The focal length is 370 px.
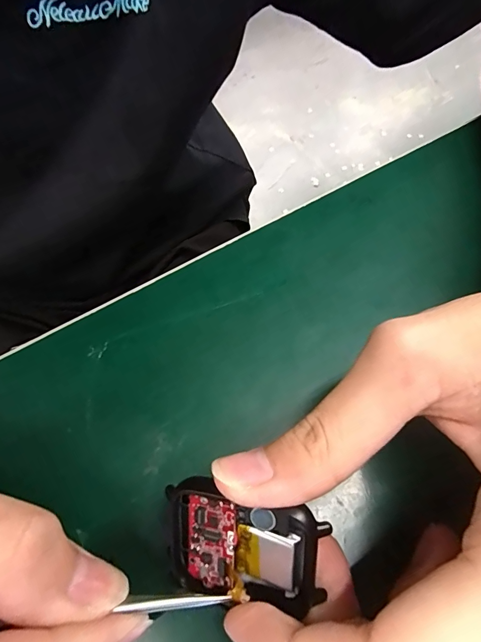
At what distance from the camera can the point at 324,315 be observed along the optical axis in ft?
0.547

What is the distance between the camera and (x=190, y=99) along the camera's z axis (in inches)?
9.15

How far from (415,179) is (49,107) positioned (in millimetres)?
227

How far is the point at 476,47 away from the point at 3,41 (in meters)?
2.131

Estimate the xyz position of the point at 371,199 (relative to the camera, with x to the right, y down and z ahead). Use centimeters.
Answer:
(7.1, -6.6, 20.3)

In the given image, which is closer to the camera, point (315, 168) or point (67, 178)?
point (67, 178)

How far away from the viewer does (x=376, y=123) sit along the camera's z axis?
151.6cm

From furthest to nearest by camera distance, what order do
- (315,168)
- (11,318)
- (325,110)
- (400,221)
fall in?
1. (325,110)
2. (315,168)
3. (11,318)
4. (400,221)

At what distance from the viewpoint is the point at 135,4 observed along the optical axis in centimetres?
20.5

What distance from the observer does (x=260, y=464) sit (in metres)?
0.103

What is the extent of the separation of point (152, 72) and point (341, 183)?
121.8 centimetres

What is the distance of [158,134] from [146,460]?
204 millimetres

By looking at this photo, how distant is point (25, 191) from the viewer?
27.9cm

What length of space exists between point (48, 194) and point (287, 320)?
225 millimetres

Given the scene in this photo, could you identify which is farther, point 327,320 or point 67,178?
point 67,178

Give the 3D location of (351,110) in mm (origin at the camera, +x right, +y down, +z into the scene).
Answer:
(460, -872, 1546)

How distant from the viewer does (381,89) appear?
5.307 ft

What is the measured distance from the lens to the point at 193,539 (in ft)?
0.375

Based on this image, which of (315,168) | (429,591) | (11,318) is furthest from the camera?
(315,168)

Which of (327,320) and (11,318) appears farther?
(11,318)

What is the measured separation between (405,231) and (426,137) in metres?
1.584

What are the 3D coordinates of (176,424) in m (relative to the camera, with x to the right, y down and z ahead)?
(-0.024, 0.040, 0.144)

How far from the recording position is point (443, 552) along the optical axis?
107 millimetres
